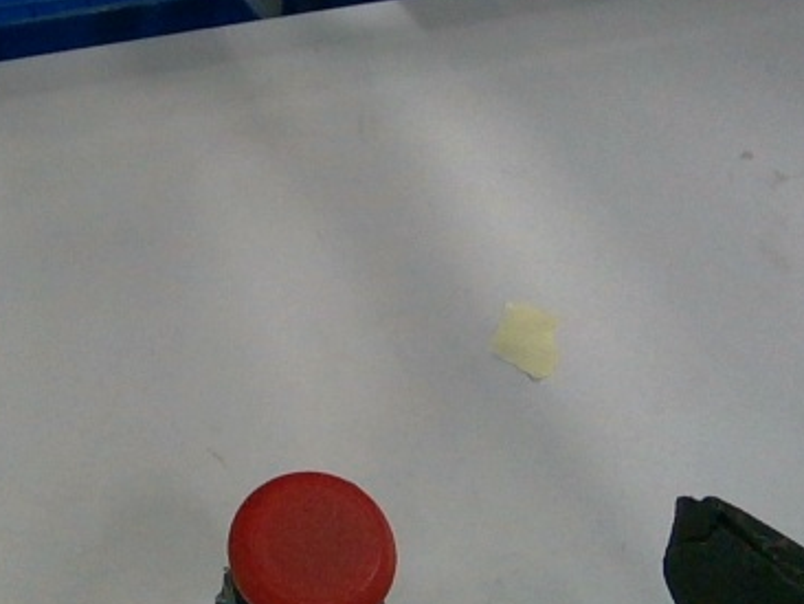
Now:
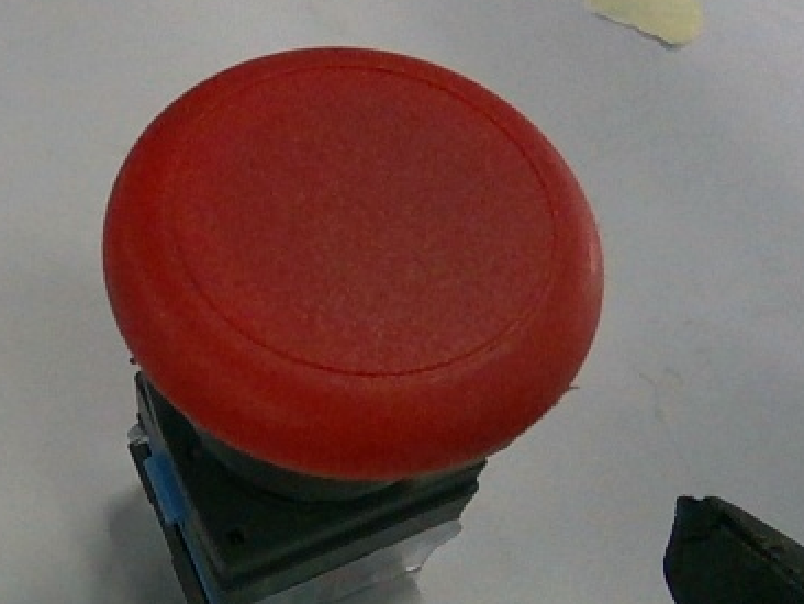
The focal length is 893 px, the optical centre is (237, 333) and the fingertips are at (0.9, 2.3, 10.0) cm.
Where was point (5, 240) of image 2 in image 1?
[151, 478]
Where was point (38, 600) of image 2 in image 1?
out of view
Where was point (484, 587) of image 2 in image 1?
out of view
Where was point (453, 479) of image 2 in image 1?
out of view
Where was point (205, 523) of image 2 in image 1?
out of view
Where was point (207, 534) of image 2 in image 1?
out of view
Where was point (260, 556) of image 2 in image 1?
out of view
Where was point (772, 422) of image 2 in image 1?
out of view
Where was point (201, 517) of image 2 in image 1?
out of view
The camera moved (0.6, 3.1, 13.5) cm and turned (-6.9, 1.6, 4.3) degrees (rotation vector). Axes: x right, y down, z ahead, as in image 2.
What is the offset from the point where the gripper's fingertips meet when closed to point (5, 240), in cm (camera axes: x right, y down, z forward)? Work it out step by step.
Same point in image 1: (151, 478)
Lens distortion: small
With the camera's turn undone = (151, 478) rotated by (6.9, -1.6, -4.3) degrees = (134, 376)
Parallax in y = 376 - 240 = 136 px
Pixels from centre = 376 - 333 = 43 px
Depth = (focal length · move down - pixels from centre · move ahead) / parallax = (893 · 3.1 - 43 · 13.5) / 136 = (2768.3 - 580.5) / 136 = 2187.8 / 136 = 16.1 cm
Right of the camera = (x - centre x) · depth / focal length = (5 - 237) · 16.1 / 893 = -4.2 cm
Down from the camera = (y - centre y) · depth / focal length = (240 - 333) · 16.1 / 893 = -1.7 cm
Offset = (right, down, depth) - fingertips = (-4.2, -1.7, 16.1) - (0.9, 2.3, 10.0) = (-5.1, -4.0, 6.1) cm
Between the fingers? no
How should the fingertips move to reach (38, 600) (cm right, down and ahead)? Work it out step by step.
Same point in image 1: out of view, so can't triangulate
Depth by eye ≈ 12.1 cm
Right of the camera = (x - centre x) · depth / focal length = (38 - 237) · 12.1 / 893 = -2.7 cm
Down from the camera = (y - centre y) · depth / focal length = (600 - 333) · 12.1 / 893 = 3.6 cm
Offset = (right, down, depth) - fingertips = (-2.7, 3.6, 12.1) - (0.9, 2.3, 10.0) = (-3.6, 1.3, 2.1) cm
Between the fingers? no
